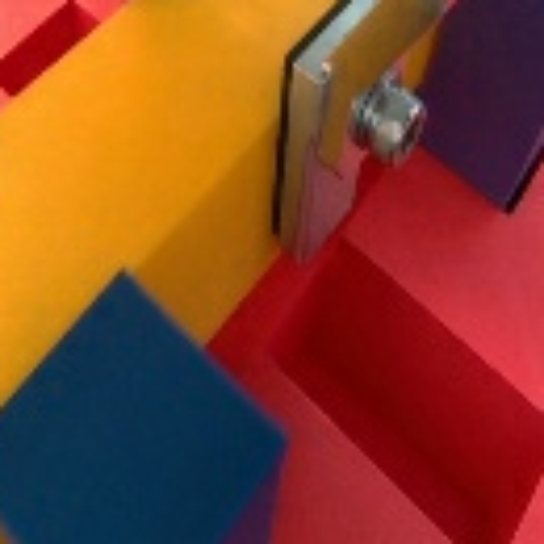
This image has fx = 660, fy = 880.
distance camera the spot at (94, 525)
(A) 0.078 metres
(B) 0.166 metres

(A) 0.078 metres

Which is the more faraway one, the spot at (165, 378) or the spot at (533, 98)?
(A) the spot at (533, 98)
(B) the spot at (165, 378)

(A) the spot at (533, 98)

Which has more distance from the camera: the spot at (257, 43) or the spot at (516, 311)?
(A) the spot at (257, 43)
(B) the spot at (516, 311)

(B) the spot at (516, 311)

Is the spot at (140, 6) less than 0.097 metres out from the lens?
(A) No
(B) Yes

(A) No

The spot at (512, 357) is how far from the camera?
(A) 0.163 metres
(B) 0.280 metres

(A) 0.163 metres

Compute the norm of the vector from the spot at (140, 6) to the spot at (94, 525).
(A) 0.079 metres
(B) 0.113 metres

(A) 0.079 metres

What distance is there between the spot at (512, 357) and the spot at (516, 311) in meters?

0.010 metres

